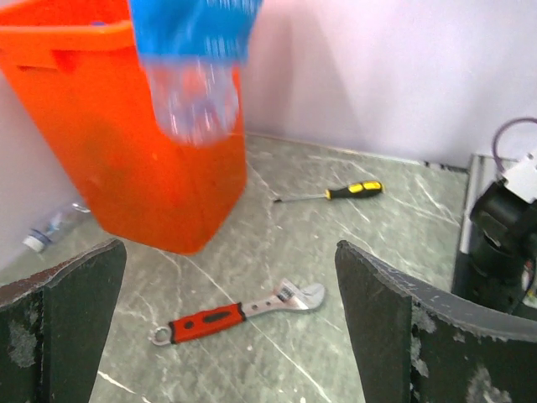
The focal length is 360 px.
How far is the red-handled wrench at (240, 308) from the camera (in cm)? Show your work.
Physical span: about 25.2 cm
Edges: (155, 330), (324, 287)
Span in pixels = sqrt((324 - 155)^2 + (330 - 287)^2) = 174 px
Distance = focal length * physical span / span in pixels = 360 * 25.2 / 174 = 52.1 cm
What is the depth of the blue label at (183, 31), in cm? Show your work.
Physical span: about 5.5 cm
Edges: (134, 31), (250, 31)
Span in pixels = 250 - 134 = 116 px
Distance = focal length * physical span / span in pixels = 360 * 5.5 / 116 = 17.1 cm
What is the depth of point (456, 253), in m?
0.560
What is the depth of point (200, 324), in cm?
51.0
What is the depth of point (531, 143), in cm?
65.9
